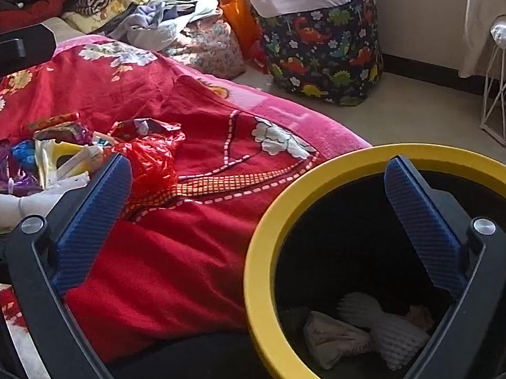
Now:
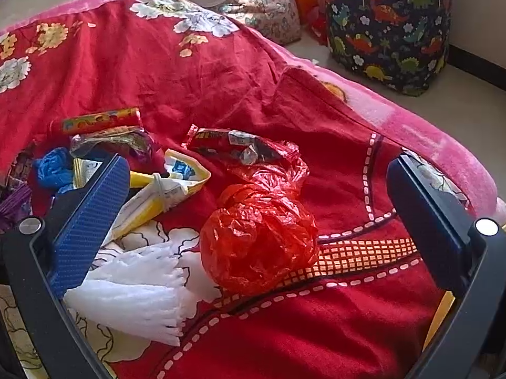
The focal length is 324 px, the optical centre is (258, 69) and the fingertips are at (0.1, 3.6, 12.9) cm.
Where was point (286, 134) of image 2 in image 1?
[173, 117]
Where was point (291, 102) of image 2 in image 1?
[178, 97]
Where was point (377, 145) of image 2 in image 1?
[235, 117]
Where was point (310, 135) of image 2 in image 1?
[189, 116]
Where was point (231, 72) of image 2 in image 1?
[144, 86]
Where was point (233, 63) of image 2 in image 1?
[146, 80]
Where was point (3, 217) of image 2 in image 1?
out of view
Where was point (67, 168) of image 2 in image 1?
[31, 148]
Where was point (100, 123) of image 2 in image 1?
[53, 121]
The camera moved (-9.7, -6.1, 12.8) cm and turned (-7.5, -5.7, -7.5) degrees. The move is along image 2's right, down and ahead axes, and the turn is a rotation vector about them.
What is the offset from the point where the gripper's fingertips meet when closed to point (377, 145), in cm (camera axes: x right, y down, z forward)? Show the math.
Match in image 1: (235, 117)
Lens distortion: too large to triangulate
Estimated depth ≈ 26.4 cm
Right of the camera ≈ 10.3 cm
Down from the camera ≈ 6.7 cm
From the fingertips = (right, down, depth) - fingertips = (10.3, 6.7, 26.4) - (0.1, 3.6, 12.9) = (10.2, 3.1, 13.5) cm
Is that point where the fingertips would close? no
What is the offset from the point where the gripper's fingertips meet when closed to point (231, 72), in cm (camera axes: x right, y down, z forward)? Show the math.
Match in image 1: (144, 86)
Lens distortion: too large to triangulate
Estimated depth ≈ 36.4 cm
Right of the camera = (x - centre x) × depth / focal length = (231 - 258) × 36.4 / 324 = -3.0 cm
Down from the camera = (y - centre y) × depth / focal length = (72 - 69) × 36.4 / 324 = 0.3 cm
From the fingertips = (right, down, depth) - fingertips = (-3.0, 0.3, 36.4) - (0.1, 3.6, 12.9) = (-3.1, -3.3, 23.5) cm
Is that point where the fingertips would close? no
